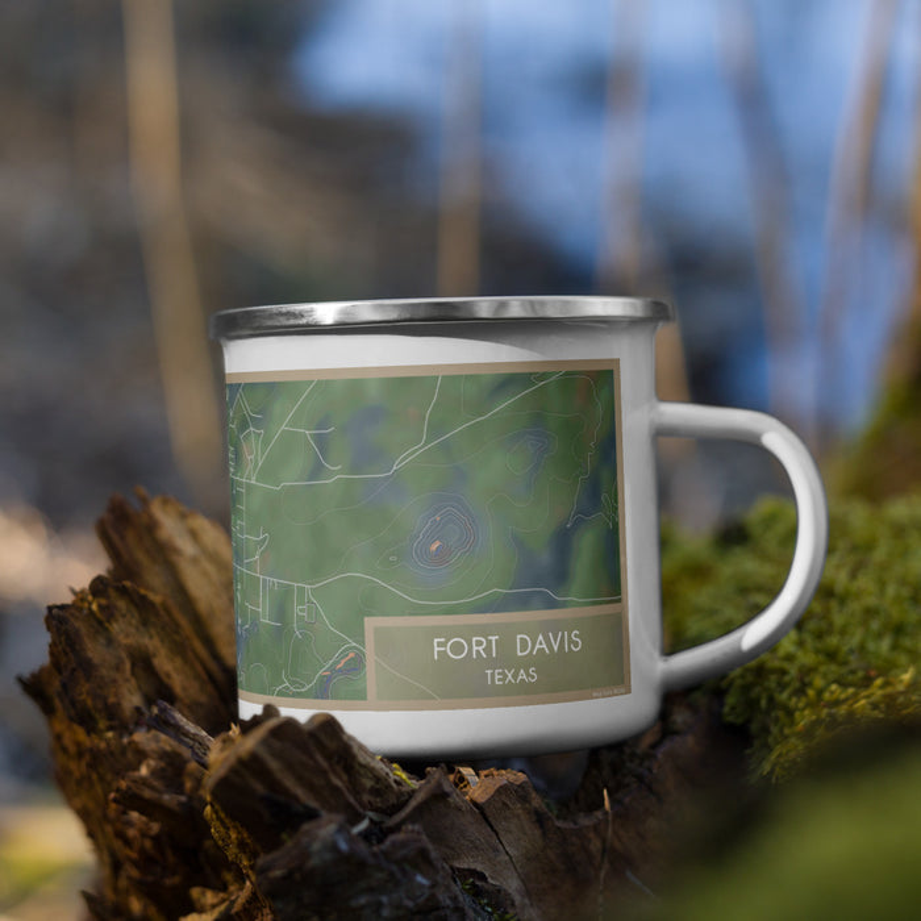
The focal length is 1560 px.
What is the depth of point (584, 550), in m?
0.294
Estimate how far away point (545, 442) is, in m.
0.292
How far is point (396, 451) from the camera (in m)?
0.287
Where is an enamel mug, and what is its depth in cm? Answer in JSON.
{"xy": [470, 519], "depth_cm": 28.7}
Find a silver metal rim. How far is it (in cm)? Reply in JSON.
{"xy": [424, 312], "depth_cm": 28.1}
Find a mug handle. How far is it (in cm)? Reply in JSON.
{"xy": [803, 550], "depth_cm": 31.0}
